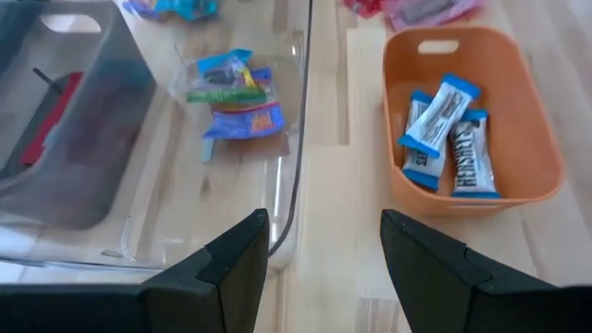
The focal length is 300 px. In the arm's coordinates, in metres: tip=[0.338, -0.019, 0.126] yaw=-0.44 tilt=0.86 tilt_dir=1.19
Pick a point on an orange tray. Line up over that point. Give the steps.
Orange tray: at (546, 158)
Spot straight below the gripper: (324, 281)
Offset right in the image ≈ 0.151 m
Offset up in the image ≈ 0.067 m
Image right, in the arm's axes = (cos(yaw), sin(yaw)) = (cos(-0.44), sin(-0.44)) = (0.905, -0.426)
Image up, in the arm's axes = (-sin(yaw), cos(yaw)) = (0.426, 0.905)
Move = offset right × image right + offset up × image up = 0.151 × (0.905, -0.426) + 0.067 × (0.426, 0.905) = (0.165, -0.004) m
Goal = tip + move = (0.338, -0.019) + (0.165, -0.004) = (0.503, -0.023) m
Length of the move = √(0.165² + (-0.004)²) = 0.165 m
Lined up before moving (within 0.02 m)? 0.165 ≥ 0.02, so no
